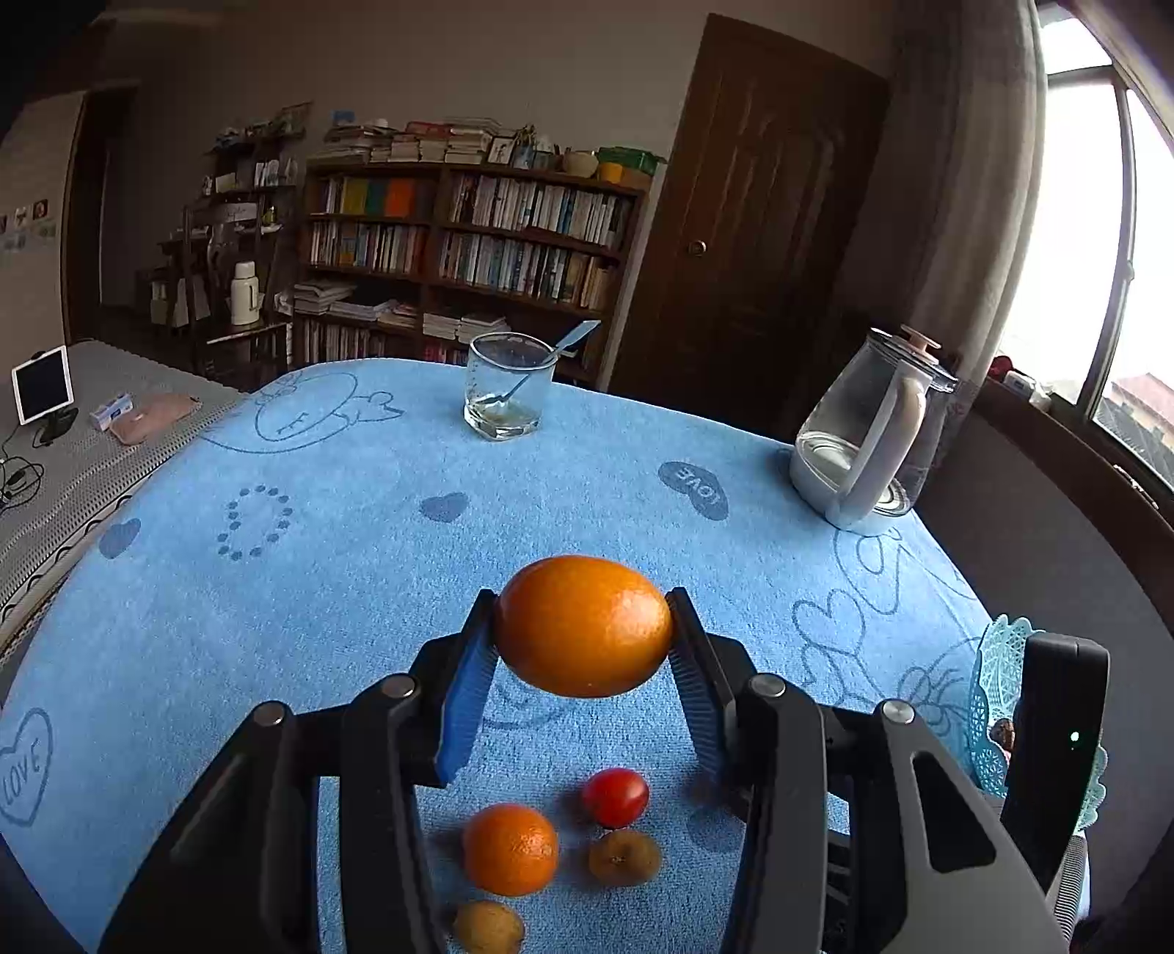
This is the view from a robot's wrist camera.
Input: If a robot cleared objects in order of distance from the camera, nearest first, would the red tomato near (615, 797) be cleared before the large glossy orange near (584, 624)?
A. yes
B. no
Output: B.
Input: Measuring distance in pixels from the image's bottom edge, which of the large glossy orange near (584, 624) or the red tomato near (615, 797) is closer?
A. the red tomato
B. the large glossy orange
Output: A.
